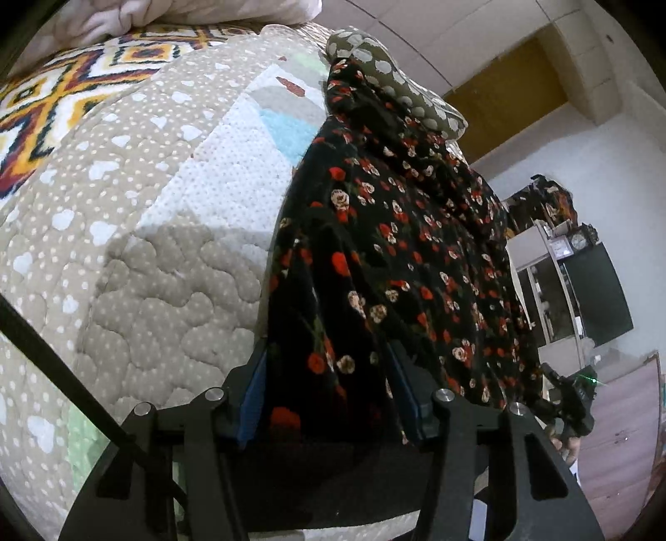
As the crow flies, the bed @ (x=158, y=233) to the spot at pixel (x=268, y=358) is 79mm.
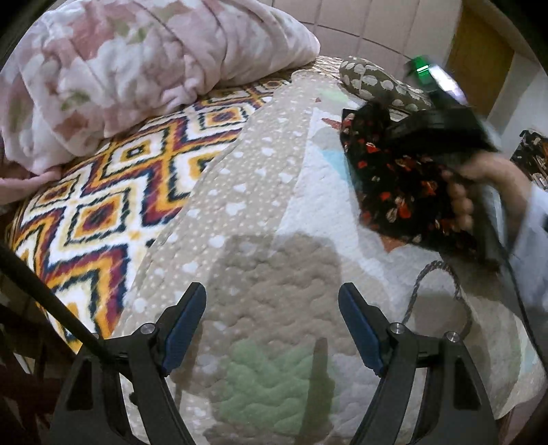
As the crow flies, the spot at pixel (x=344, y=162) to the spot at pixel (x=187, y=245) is 213mm.
